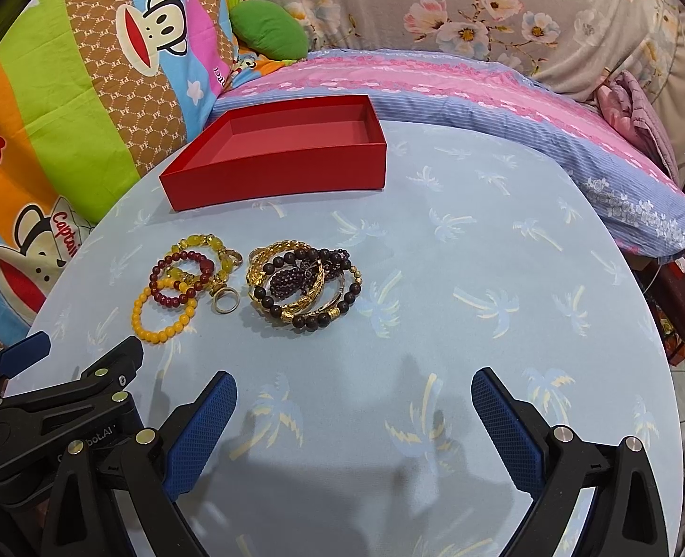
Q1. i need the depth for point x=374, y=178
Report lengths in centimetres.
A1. 27.4

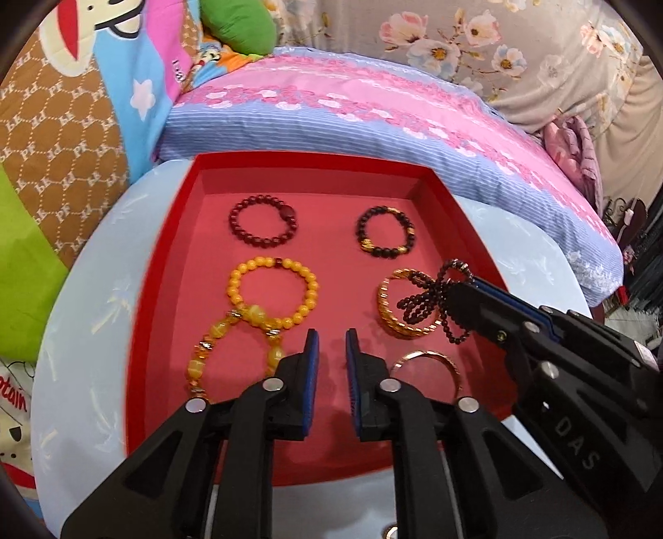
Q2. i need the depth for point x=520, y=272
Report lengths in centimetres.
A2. 24.5

